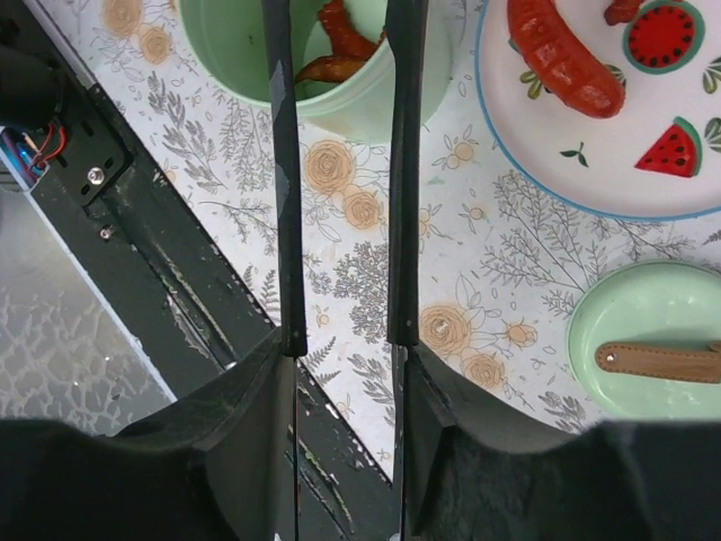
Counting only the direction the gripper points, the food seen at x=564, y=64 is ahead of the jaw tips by 18.8 centimeters.
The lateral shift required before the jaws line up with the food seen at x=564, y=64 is 12.6 centimeters to the right.
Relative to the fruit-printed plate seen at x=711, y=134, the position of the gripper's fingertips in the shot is lower.
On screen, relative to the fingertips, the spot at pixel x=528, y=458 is lower.
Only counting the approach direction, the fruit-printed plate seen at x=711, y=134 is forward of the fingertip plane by 16.4 centimeters.
